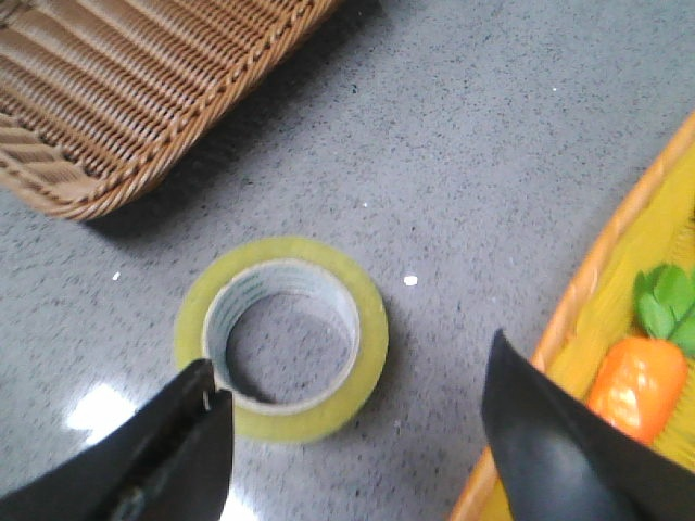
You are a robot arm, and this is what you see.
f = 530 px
Question: Check whether the basket at (112,84) lies right of the TCP.
Answer: No

Question: Vertical misalignment, gripper frame, to the basket at (112,84): how much and which way in cm?
Answer: 4.6 cm up

Question: Robot, how far forward along the approach axis is the tape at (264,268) from your fingertips in cm?
Answer: 17.2 cm

Question: I'd like the distance from the camera to the basket at (112,84). Measure in cm.
Answer: 37.6 cm

